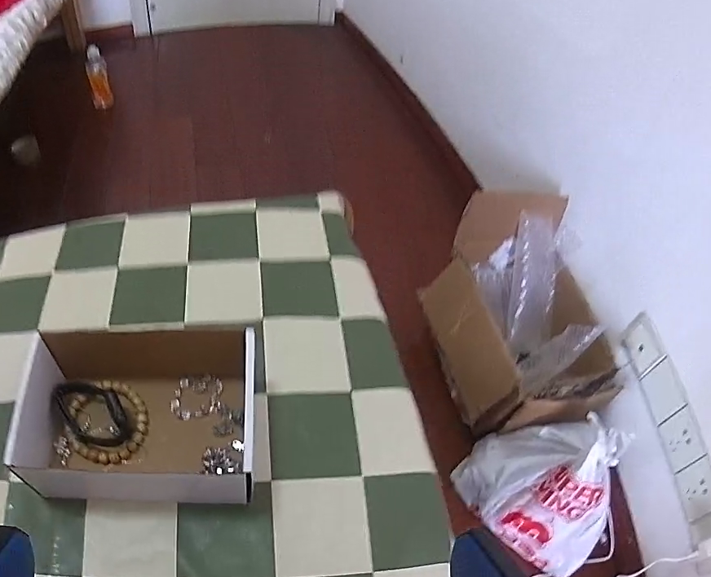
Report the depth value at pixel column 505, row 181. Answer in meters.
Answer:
1.195 meters
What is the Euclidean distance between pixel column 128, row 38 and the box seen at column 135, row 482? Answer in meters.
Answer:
2.278 meters
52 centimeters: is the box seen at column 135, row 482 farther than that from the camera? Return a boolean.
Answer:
false
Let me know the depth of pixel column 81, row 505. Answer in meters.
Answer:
0.321 meters
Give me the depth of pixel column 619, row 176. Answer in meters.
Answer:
0.813 meters
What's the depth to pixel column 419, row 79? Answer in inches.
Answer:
61.8 inches
